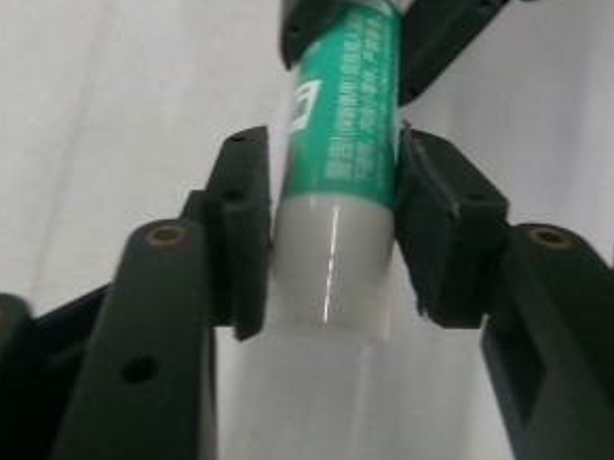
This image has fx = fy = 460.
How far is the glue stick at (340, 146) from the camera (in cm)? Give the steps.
Real size ≈ 2.1 cm
Endpoints: (287, 142), (392, 150)
Size in pixels = √((392 - 287)² + (150 - 142)²) = 105 px
Depth = focal length × real size / size in pixels = 460 × 2.1 / 105 = 9.2 cm
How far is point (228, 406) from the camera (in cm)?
14.8
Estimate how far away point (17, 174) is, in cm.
14.3
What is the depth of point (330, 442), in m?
0.153
